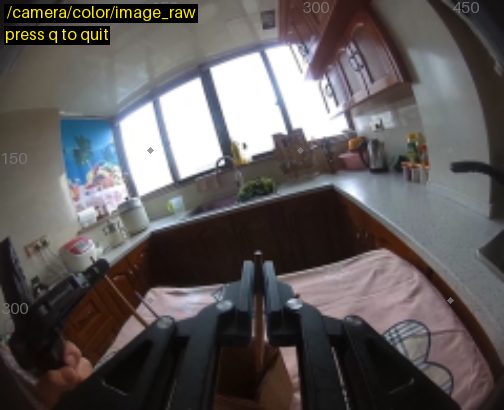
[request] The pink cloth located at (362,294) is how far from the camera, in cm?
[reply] 35.3 centimetres
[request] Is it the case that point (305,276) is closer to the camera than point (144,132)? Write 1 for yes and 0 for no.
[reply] 1
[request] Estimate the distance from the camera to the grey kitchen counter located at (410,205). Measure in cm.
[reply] 53.3 centimetres
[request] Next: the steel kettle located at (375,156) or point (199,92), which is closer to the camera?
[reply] The steel kettle located at (375,156)
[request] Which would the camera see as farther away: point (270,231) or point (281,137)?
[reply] Point (281,137)
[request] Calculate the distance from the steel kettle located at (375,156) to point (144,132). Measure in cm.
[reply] 240.1 centimetres
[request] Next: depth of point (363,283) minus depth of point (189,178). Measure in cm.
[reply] -162.1 centimetres
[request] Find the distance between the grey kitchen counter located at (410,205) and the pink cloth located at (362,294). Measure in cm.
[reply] 42.0 centimetres
